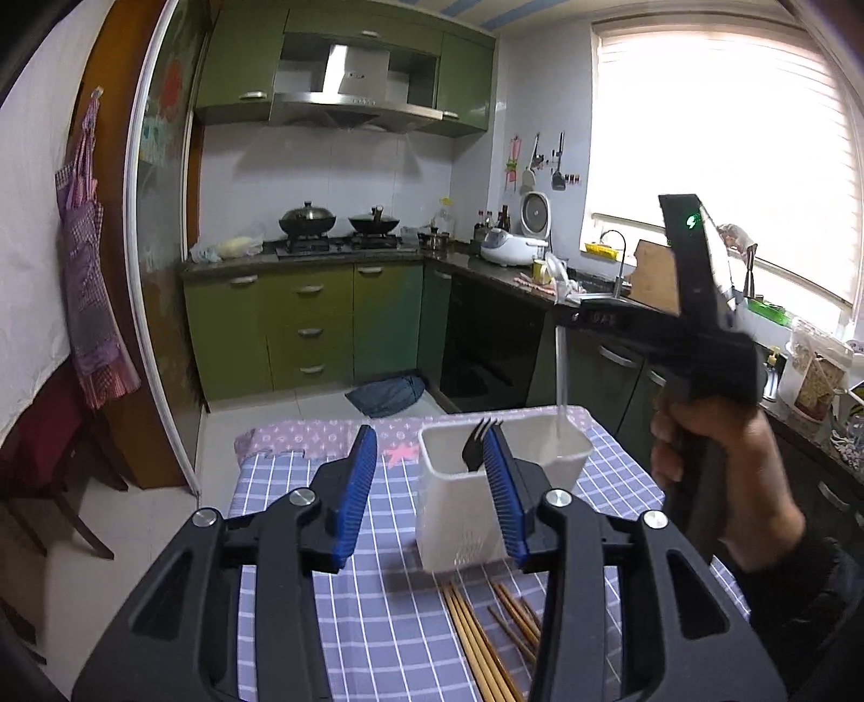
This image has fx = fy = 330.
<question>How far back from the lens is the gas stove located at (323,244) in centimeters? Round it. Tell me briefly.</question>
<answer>168 cm, roughly.</answer>
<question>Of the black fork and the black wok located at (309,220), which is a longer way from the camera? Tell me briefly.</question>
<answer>Looks like the black wok.</answer>
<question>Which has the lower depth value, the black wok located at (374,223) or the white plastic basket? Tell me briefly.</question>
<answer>The white plastic basket is nearer.</answer>
